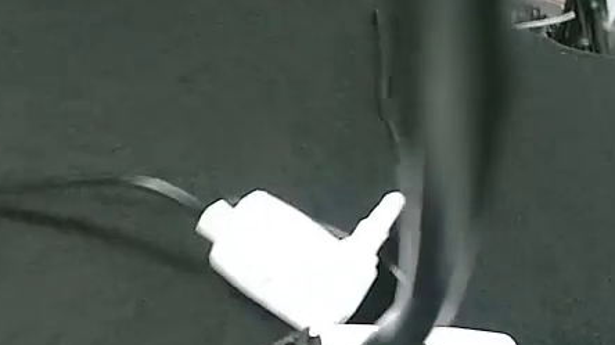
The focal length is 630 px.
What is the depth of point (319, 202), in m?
0.244
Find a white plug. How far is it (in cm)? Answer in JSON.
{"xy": [312, 276], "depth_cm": 19.8}
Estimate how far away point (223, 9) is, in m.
0.291
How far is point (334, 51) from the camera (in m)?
0.290
